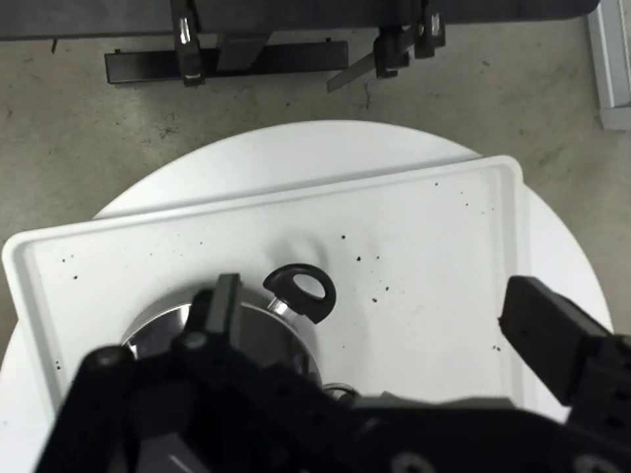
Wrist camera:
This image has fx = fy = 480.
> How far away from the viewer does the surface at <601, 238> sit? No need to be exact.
around 1742 mm
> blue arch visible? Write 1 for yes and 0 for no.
0
